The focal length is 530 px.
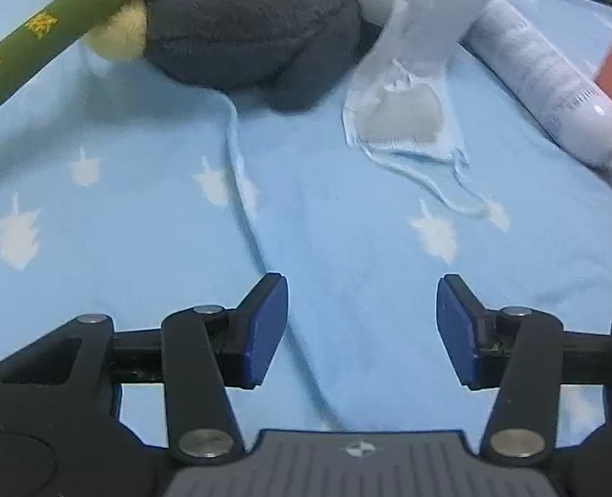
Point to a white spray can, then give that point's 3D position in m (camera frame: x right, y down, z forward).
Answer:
(556, 80), at (0.199, -0.130, 0.370)

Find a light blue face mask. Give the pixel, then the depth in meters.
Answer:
(421, 59), 0.377 meters

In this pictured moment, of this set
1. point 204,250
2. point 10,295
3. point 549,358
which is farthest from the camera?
point 204,250

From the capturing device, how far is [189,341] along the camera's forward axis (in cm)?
9.3

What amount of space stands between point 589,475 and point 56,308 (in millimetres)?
226

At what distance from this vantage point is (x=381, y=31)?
362 millimetres

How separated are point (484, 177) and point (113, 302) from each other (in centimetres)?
24.9

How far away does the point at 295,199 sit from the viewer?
29.5 centimetres

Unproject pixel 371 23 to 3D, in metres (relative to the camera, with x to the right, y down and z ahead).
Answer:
(0.047, -0.164, 0.360)

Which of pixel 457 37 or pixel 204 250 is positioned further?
pixel 457 37

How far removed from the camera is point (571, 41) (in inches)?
20.27

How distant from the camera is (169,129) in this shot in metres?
0.310

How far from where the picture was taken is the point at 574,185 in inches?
14.04

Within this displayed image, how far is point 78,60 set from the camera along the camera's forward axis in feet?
1.073

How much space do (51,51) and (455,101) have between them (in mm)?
295

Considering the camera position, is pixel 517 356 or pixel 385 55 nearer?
pixel 517 356

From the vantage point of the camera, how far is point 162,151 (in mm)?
298

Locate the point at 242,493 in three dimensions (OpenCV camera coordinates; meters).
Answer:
(-0.008, 0.029, 0.057)

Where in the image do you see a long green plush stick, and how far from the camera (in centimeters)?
[32, 31], 22.9 centimeters

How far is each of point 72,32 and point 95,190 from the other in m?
0.085
